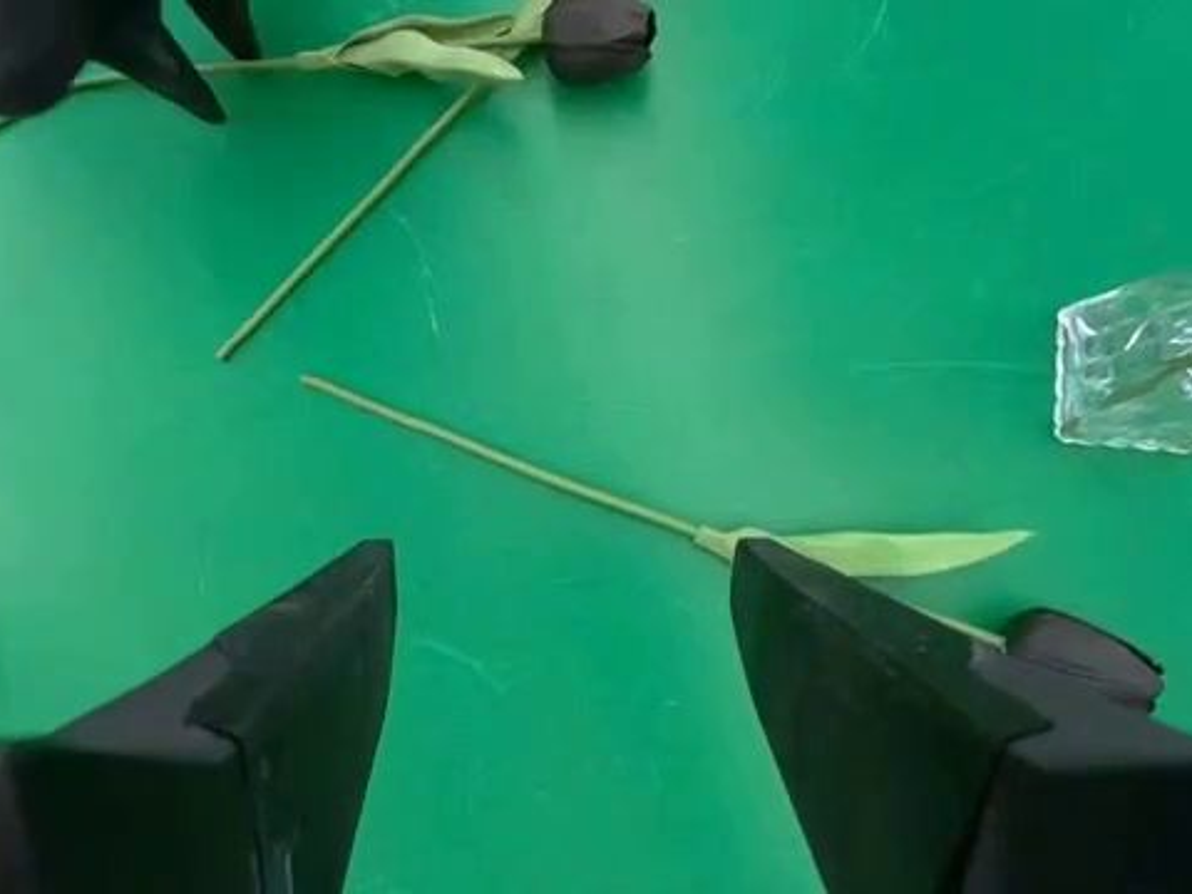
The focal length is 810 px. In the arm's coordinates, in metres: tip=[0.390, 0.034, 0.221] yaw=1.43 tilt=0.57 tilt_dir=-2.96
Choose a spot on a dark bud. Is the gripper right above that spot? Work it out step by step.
Dark bud: at (587, 63)
Spot straight below the gripper: (630, 591)
Offset right in the image ≈ -0.011 m
Offset up in the image ≈ 0.226 m
Image right, in the arm's axes = (cos(yaw), sin(yaw)) = (cos(1.43), sin(1.43)) = (0.140, 0.990)
Image up, in the arm's axes = (-sin(yaw), cos(yaw)) = (-0.990, 0.140)
Move = offset right × image right + offset up × image up = -0.011 × (0.140, 0.990) + 0.226 × (-0.990, 0.140) = (-0.225, 0.021) m
Goal = tip + move = (0.390, 0.034) + (-0.225, 0.021) = (0.165, 0.055) m
Distance to move = √((-0.225)² + 0.021²) = 0.226 m
Lined up (within 0.02 m)? 0.226 ≥ 0.02, so no
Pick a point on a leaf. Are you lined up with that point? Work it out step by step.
Leaf: at (865, 555)
Spot straight below the gripper: (630, 591)
Offset right in the image ≈ 0.090 m
Offset up in the image ≈ 0.014 m
Image right, in the arm's axes = (cos(yaw), sin(yaw)) = (cos(1.43), sin(1.43)) = (0.140, 0.990)
Image up, in the arm's axes = (-sin(yaw), cos(yaw)) = (-0.990, 0.140)
Move = offset right × image right + offset up × image up = 0.090 × (0.140, 0.990) + 0.014 × (-0.990, 0.140) = (-0.001, 0.091) m
Goal = tip + move = (0.390, 0.034) + (-0.001, 0.091) = (0.389, 0.125) m
Distance to move = √((-0.001)² + 0.091²) = 0.091 m
Lined up (within 0.02 m)? 0.091 ≥ 0.02, so no
